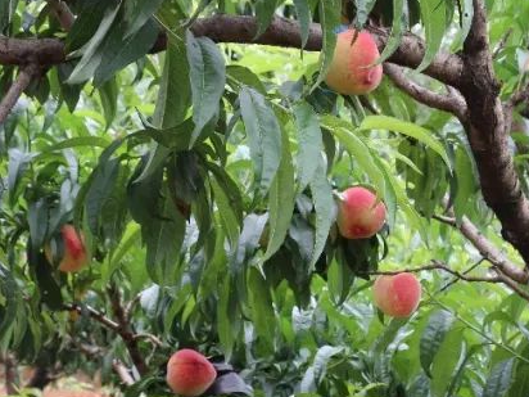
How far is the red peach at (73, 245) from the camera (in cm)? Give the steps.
Opposite edges: (73, 225), (71, 273)
Physical span ~ 8.3 cm
Apparent span = sqrt((73 - 71)**2 + (273 - 225)**2) = 48 px
Focal length ~ 1110 px
Depth = focal length * physical span / apparent span = 1110 * 8.3 / 48 = 191.9 cm
